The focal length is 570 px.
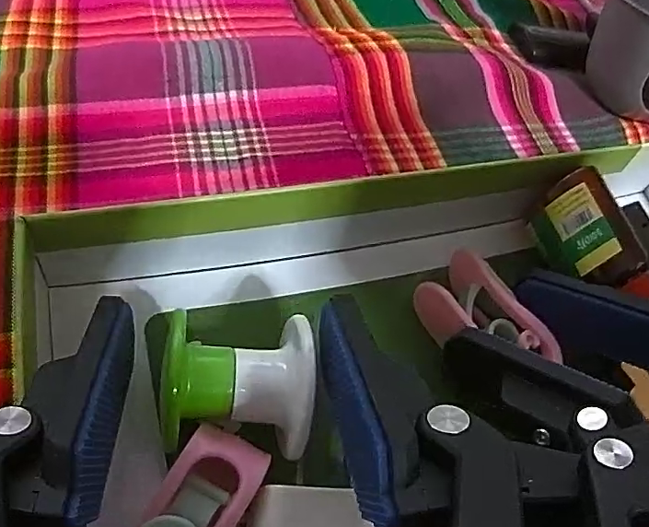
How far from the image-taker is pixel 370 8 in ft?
0.810

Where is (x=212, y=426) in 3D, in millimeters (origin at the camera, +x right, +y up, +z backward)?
(-23, -36, -120)

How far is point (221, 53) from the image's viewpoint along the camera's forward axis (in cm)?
19.8

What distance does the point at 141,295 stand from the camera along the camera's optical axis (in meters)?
0.147

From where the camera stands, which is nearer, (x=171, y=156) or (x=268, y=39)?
(x=171, y=156)

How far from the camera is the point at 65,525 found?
0.067 meters

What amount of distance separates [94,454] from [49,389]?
15mm

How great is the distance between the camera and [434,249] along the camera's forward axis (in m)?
0.179

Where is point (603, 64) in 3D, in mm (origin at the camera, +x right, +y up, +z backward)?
(132, 84, -228)

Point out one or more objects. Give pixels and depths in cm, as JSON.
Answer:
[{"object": "pink clip", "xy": [486, 304], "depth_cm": 15.9}, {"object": "brown bottle", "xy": [583, 221], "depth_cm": 16.2}, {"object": "green-rimmed open box", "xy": [316, 204], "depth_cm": 14.4}]

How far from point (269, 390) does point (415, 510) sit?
5.3cm

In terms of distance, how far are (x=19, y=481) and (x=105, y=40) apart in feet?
0.577

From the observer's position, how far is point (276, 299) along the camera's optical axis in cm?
15.8

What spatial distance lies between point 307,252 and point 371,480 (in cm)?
8.9

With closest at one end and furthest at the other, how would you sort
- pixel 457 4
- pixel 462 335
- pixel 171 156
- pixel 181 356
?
1. pixel 181 356
2. pixel 462 335
3. pixel 171 156
4. pixel 457 4

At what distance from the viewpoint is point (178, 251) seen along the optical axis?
0.142m

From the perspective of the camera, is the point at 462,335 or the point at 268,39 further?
the point at 268,39

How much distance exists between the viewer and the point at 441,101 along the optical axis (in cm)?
21.8
